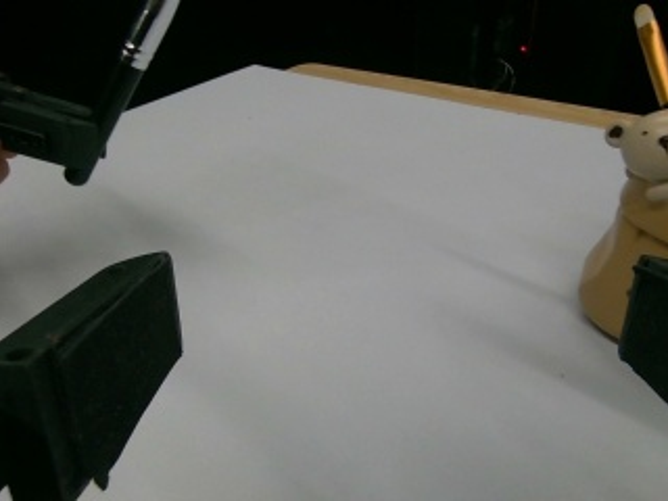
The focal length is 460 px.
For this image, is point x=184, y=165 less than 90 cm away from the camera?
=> Yes
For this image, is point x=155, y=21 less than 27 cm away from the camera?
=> Yes
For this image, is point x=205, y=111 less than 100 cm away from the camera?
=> Yes
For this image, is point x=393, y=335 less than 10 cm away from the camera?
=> No
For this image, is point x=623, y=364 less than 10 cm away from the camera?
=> No
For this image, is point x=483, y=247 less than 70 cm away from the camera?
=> Yes
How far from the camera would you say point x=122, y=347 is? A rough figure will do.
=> 7 cm
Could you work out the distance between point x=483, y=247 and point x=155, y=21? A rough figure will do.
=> 20 cm
